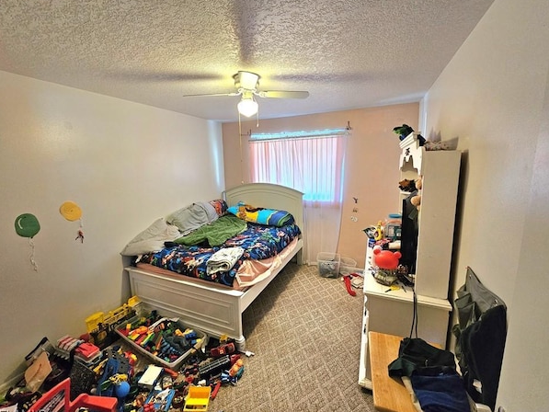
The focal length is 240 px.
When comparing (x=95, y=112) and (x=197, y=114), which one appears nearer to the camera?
(x=95, y=112)

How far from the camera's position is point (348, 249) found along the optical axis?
3.52m

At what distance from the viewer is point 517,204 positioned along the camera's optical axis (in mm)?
880

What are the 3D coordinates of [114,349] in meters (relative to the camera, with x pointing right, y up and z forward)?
(-1.35, -1.21, 1.97)

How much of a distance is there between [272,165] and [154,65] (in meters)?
2.31

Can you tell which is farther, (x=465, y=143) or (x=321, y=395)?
(x=321, y=395)

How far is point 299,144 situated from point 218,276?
2.27 metres

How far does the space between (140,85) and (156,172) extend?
110 centimetres

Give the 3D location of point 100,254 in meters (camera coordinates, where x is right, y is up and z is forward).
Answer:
(-1.69, -0.47, 2.28)

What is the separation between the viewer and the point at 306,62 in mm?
1624

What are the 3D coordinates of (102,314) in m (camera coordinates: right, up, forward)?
(-1.63, -1.02, 2.22)

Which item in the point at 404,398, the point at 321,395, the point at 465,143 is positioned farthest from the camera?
the point at 321,395

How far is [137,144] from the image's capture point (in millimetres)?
2646

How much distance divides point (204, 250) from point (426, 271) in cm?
197

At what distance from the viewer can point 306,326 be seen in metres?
2.39

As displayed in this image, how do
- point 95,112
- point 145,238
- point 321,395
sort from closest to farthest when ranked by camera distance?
point 321,395, point 95,112, point 145,238

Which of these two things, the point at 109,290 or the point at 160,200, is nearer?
the point at 109,290

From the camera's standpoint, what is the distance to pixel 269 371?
188cm

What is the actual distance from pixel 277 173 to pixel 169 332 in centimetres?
251

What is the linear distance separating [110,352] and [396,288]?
7.49 ft

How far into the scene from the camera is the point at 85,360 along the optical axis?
1792mm

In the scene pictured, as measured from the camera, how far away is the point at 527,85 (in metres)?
0.83

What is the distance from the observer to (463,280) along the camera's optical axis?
140 centimetres
